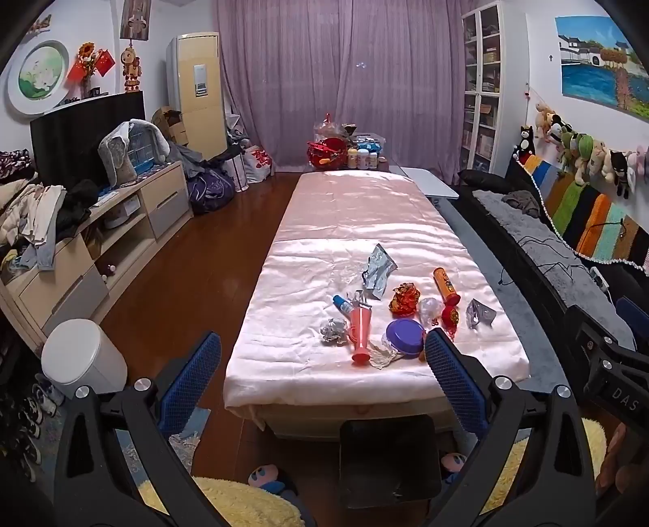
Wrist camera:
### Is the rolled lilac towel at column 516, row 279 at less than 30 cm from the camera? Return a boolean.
No rolled lilac towel in view, so I can't say.

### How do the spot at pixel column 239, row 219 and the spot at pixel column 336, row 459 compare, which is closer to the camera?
The spot at pixel column 336, row 459.

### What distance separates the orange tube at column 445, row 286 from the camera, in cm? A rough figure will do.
47 cm.

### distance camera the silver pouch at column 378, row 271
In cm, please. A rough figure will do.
51 cm.

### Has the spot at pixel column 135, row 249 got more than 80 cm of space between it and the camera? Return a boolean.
True

